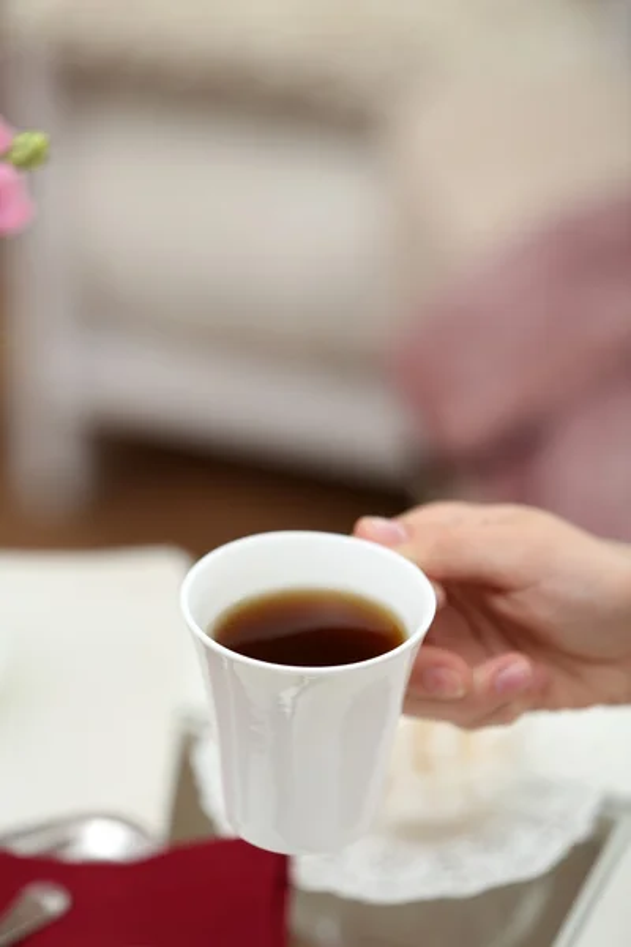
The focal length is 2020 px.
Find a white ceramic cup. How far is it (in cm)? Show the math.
Position in the image: (305, 712)
Edges: (302, 851), (308, 532)
Apparent size = sqrt((308 - 302)^2 + (851 - 532)^2) = 319 px
Actual size: about 11.2 cm
Distance from the camera = focal length * actual size / apparent size = 2020 * 11.2 / 319 = 70.9 cm
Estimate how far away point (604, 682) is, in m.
0.868
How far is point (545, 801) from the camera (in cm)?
88.4
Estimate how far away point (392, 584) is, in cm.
73.9
